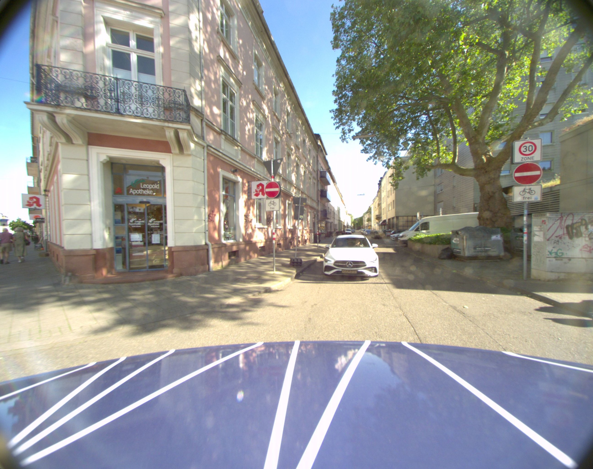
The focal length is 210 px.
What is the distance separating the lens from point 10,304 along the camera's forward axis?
4.64 meters

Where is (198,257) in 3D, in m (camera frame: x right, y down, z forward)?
(-3.15, 0.64, 6.60)

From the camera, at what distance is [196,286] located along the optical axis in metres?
5.88

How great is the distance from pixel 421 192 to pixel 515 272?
30712mm

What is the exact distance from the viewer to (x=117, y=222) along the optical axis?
6956 mm

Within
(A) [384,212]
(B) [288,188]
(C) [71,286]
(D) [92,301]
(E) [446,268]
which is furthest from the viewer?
(A) [384,212]

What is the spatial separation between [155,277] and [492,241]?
13.4m

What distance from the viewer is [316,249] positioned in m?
17.9

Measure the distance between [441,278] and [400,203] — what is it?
31540mm

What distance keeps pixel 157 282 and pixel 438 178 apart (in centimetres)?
3967

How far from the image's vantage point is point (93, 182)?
5630 mm

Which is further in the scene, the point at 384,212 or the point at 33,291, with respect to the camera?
the point at 384,212

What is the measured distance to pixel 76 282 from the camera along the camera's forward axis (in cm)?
550

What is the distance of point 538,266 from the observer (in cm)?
578

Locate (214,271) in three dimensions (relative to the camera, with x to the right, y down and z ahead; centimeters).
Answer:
(-294, 120, 736)

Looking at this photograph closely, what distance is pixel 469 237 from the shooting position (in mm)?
9599

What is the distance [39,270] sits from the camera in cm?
881

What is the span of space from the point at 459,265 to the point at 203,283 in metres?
11.5

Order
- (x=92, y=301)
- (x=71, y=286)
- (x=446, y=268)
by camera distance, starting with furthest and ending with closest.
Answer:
1. (x=446, y=268)
2. (x=71, y=286)
3. (x=92, y=301)

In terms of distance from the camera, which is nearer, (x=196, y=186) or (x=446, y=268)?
(x=196, y=186)

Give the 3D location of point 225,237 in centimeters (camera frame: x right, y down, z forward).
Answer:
(-306, 3, 887)

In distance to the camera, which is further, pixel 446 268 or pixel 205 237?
pixel 446 268

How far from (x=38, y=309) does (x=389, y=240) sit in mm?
35767
